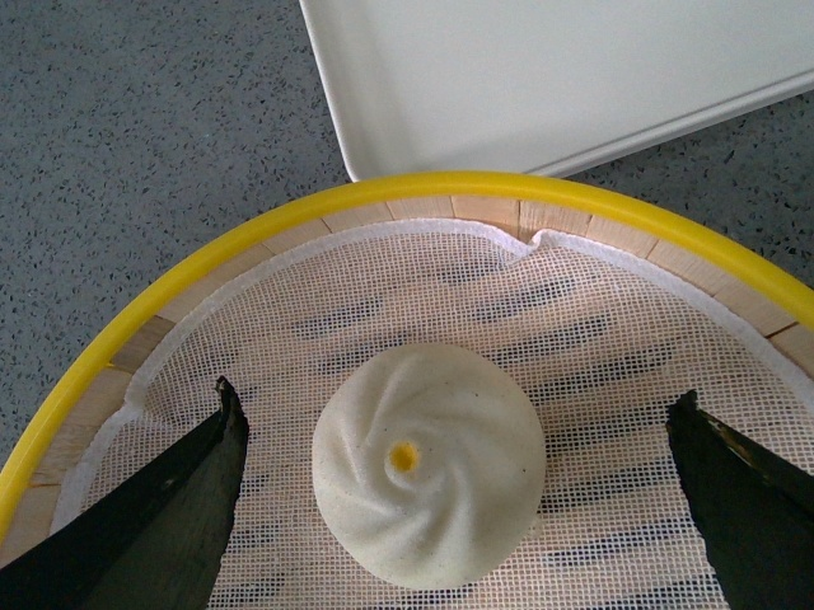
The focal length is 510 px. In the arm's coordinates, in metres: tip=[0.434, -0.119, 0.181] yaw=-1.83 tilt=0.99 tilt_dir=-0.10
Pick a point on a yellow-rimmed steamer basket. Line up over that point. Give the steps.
Yellow-rimmed steamer basket: pixel (770, 305)
Spot straight below the gripper: (457, 431)
Offset right in the picture ≈ 0.069 m
Offset up in the picture ≈ 0.025 m
Picture right, in the arm's axes = (cos(yaw), sin(yaw)) = (cos(-1.83), sin(-1.83)) = (-0.256, -0.967)
Picture up, in the arm's axes = (-sin(yaw), cos(yaw)) = (0.967, -0.256)
Move = offset right × picture right + offset up × picture up = 0.069 × (-0.256, -0.967) + 0.025 × (0.967, -0.256) = (0.007, -0.073) m
New position = tip + move = (0.434, -0.119) + (0.007, -0.073) = (0.441, -0.192) m
Distance to move = √(0.007² + (-0.073)²) = 0.073 m
Lined up before the move (within 0.02 m)? 0.073 ≥ 0.02, so no
